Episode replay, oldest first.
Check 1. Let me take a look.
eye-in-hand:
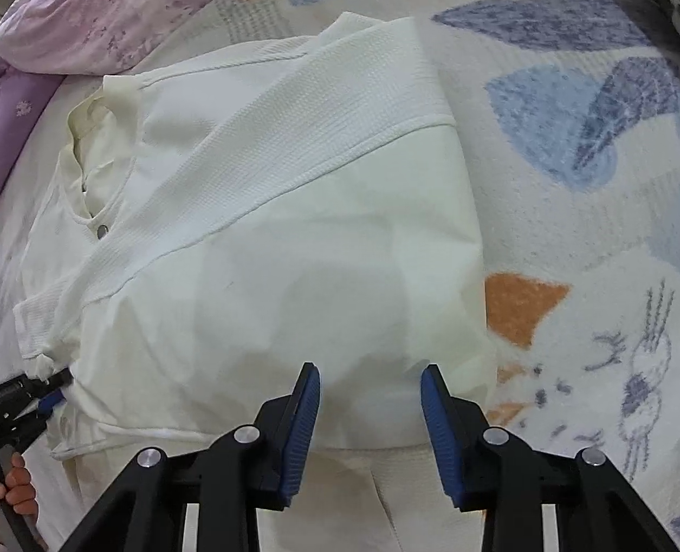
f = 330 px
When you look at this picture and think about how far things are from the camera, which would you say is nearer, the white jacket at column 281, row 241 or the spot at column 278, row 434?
the spot at column 278, row 434
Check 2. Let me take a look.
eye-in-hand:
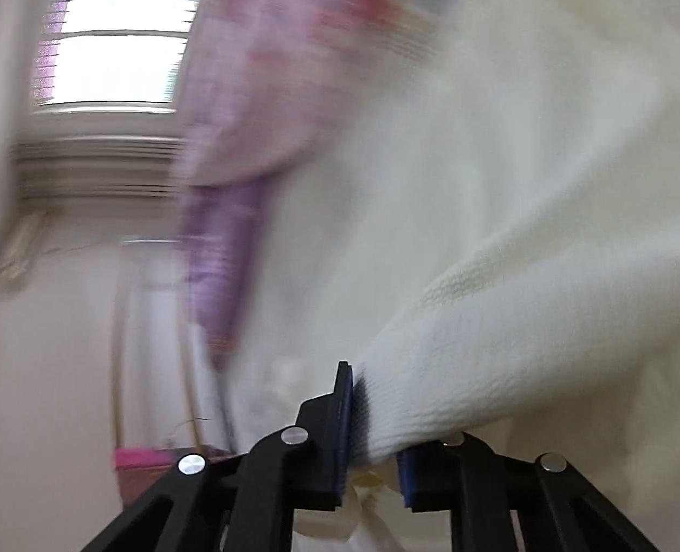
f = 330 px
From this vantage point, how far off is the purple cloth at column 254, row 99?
500 mm
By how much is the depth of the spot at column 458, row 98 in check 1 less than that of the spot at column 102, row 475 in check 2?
1139 mm
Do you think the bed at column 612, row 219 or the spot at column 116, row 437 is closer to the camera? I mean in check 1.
the bed at column 612, row 219
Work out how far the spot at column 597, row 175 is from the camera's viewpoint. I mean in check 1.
158 mm
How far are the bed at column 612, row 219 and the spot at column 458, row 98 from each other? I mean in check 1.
123 mm
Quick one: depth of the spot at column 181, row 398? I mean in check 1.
197 mm
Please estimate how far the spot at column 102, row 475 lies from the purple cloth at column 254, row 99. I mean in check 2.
2045 mm
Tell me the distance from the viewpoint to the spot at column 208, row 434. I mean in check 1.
191 mm
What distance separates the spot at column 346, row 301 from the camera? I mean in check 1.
164 mm
